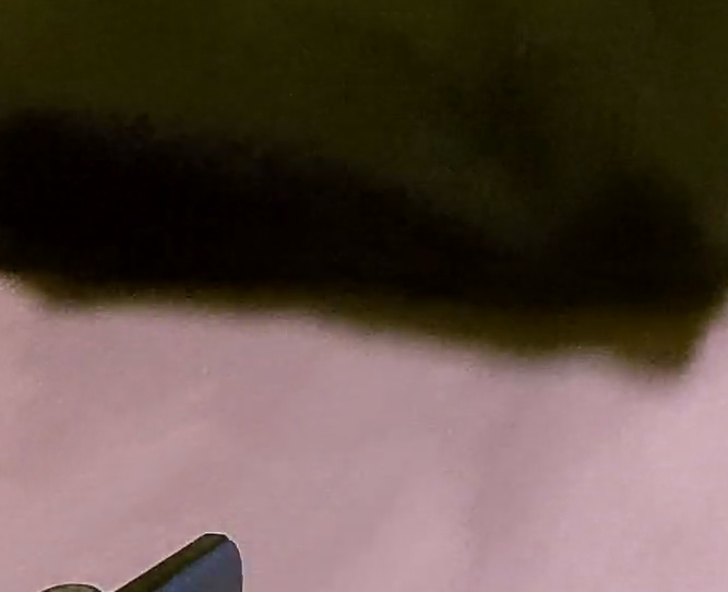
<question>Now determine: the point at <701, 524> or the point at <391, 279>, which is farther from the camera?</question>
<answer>the point at <391, 279></answer>
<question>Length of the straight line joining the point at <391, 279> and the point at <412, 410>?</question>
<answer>1.7 inches</answer>
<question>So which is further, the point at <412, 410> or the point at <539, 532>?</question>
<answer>the point at <412, 410></answer>
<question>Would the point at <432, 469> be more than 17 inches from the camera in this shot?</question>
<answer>no</answer>
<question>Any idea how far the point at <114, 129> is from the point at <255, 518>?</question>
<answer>4.6 inches</answer>
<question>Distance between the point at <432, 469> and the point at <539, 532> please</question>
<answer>1.3 inches</answer>
